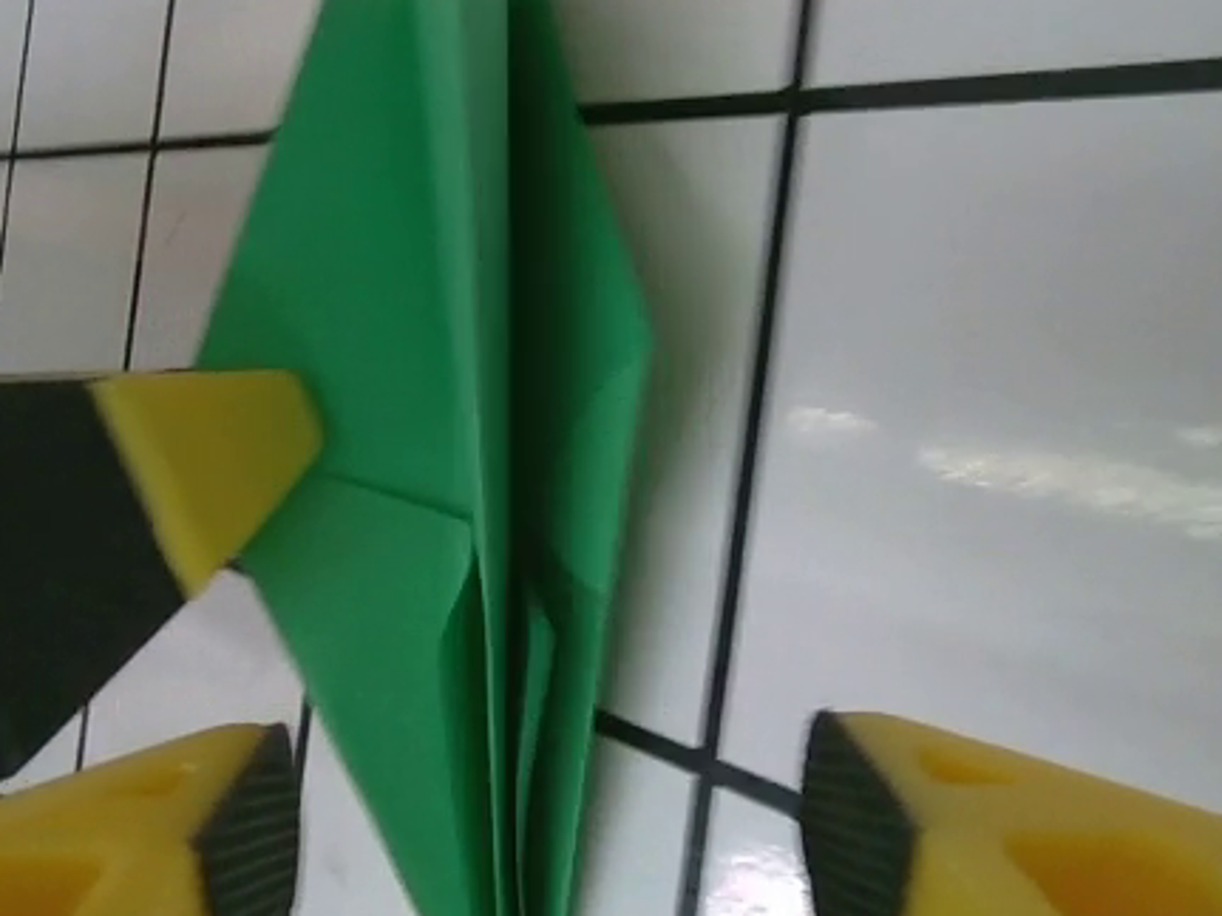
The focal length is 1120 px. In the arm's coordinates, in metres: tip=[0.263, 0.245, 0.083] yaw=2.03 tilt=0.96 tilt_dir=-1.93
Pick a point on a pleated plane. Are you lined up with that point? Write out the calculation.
Pleated plane: at (472, 523)
Where the gripper would land if lowered straight down: (942, 696)
Gap right in the image ≈ -0.064 m
Gap up in the image ≈ 0.025 m
Image right, in the arm's axes = (cos(yaw), sin(yaw)) = (cos(2.03), sin(2.03)) = (-0.443, 0.896)
Image up, in the arm's axes = (-sin(yaw), cos(yaw)) = (-0.896, -0.443)
Move = gap right · image right + gap up · image up = -0.064 · (-0.443, 0.896) + 0.025 · (-0.896, -0.443) = (0.006, -0.068) m
Goal = tip + move = (0.263, 0.245) + (0.006, -0.068) = (0.269, 0.177) m
Length of the move = √(0.006² + (-0.068)²) = 0.068 m
Lined up (within 0.02 m)? 0.068 ≥ 0.02, so no
